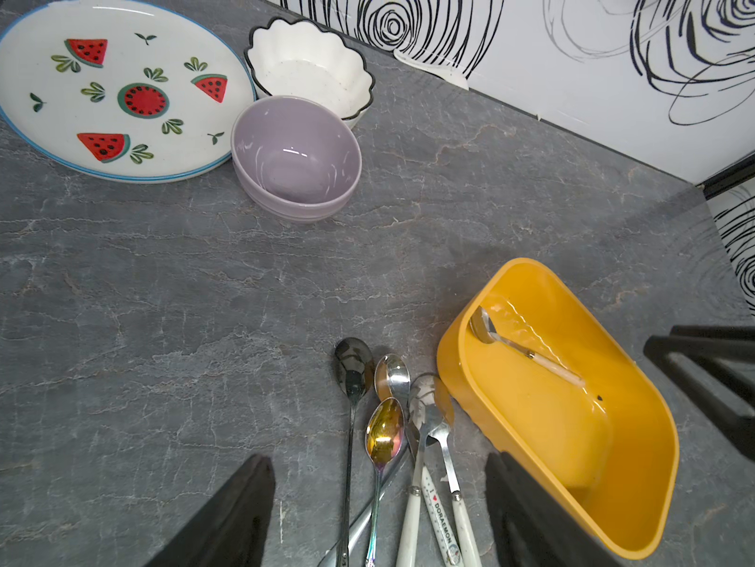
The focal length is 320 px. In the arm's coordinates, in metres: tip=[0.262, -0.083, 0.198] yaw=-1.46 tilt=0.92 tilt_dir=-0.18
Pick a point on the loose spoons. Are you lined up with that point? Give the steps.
Loose spoons: pixel (389, 433)
Spot straight below the gripper: (297, 443)
Error right in the picture ≈ 0.075 m
Error up in the picture ≈ 0.007 m
Picture right, in the arm's axes = (cos(yaw), sin(yaw)) = (cos(-1.46), sin(-1.46)) = (0.111, -0.994)
Picture up, in the arm's axes = (-sin(yaw), cos(yaw)) = (0.994, 0.111)
Move = error right × picture right + error up × picture up = 0.075 × (0.111, -0.994) + 0.007 × (0.994, 0.111) = (0.015, -0.074) m
Goal = tip + move = (0.262, -0.083) + (0.015, -0.074) = (0.277, -0.157) m
Length of the move = √(0.015² + (-0.074)²) = 0.076 m
Lined up (within 0.02 m)? 0.076 ≥ 0.02, so no
